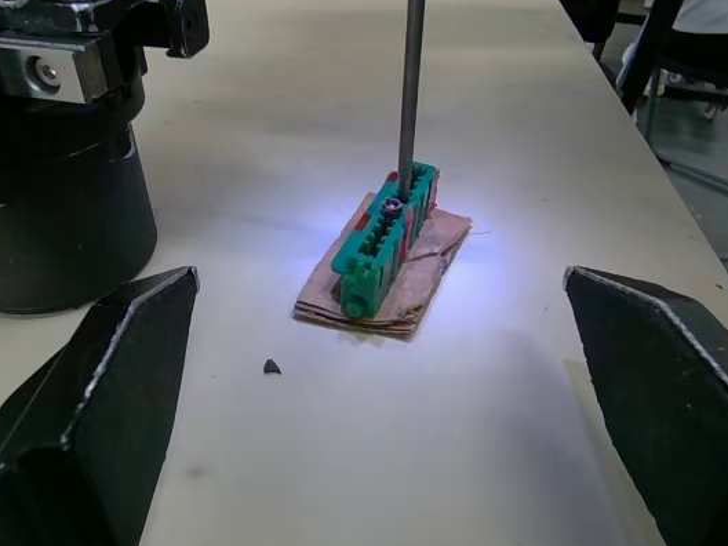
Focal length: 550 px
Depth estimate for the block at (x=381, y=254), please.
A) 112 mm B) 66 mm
A

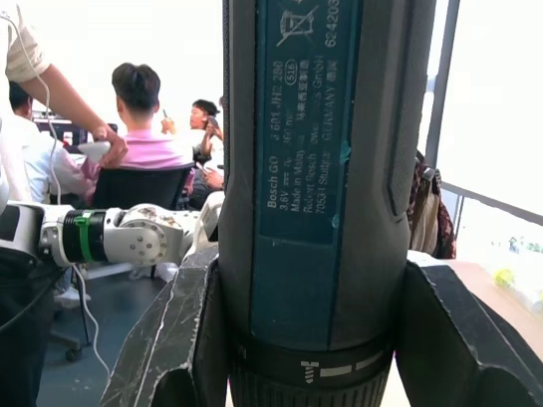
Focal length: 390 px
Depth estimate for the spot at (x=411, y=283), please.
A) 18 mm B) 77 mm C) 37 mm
B

